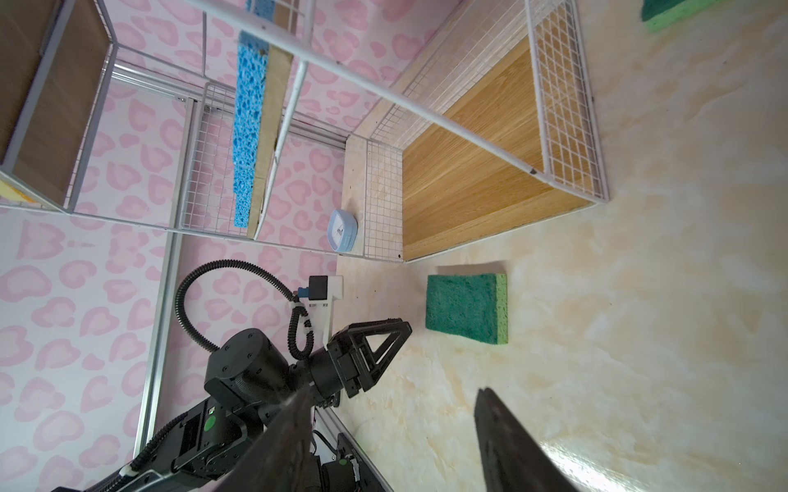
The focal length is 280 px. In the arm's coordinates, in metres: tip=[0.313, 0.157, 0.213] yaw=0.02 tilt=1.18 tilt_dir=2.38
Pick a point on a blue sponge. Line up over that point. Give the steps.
Blue sponge: at (253, 58)
Where the gripper would land: (649, 363)
Gap right in the image ≈ -0.038 m
Gap up in the image ≈ 0.142 m
Image right, in the arm's axes = (cos(yaw), sin(yaw)) = (cos(0.02), sin(0.02)) = (1.000, 0.020)
Image up, in the arm's axes = (-sin(yaw), cos(yaw)) = (-0.020, 1.000)
Move = gap right × image right + gap up × image up = -0.038 × (1.000, 0.020) + 0.142 × (-0.020, 1.000) = (-0.041, 0.141) m
New position = tip + move = (0.313, 0.157) + (-0.041, 0.141) = (0.272, 0.298) m
Distance to move = √((-0.041)² + 0.141²) = 0.147 m
Already lined up (within 0.02 m)? 0.147 ≥ 0.02, so no
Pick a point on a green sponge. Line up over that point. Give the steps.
Green sponge: at (466, 301)
Where the gripper would land: (649, 363)
Gap right in the image ≈ -0.151 m
Gap up in the image ≈ 0.047 m
Image right, in the arm's axes = (cos(yaw), sin(yaw)) = (cos(0.02), sin(0.02)) = (1.000, 0.020)
Image up, in the arm's axes = (-sin(yaw), cos(yaw)) = (-0.020, 1.000)
Move = gap right × image right + gap up × image up = -0.151 × (1.000, 0.020) + 0.047 × (-0.020, 1.000) = (-0.152, 0.044) m
New position = tip + move = (0.313, 0.157) + (-0.152, 0.044) = (0.161, 0.201) m
Distance to move = √((-0.152)² + 0.044²) = 0.158 m
Already lined up (within 0.02 m)? 0.158 ≥ 0.02, so no
